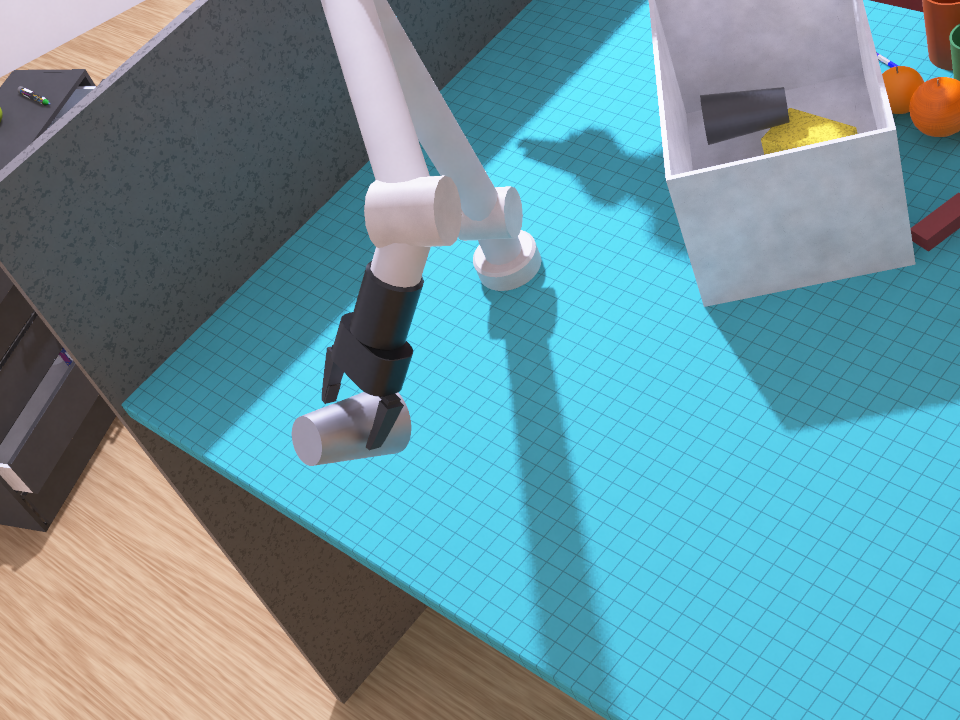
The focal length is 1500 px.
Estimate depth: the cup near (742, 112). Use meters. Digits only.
1.97

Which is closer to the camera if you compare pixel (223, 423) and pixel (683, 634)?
pixel (683, 634)

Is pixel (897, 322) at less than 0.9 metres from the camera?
No

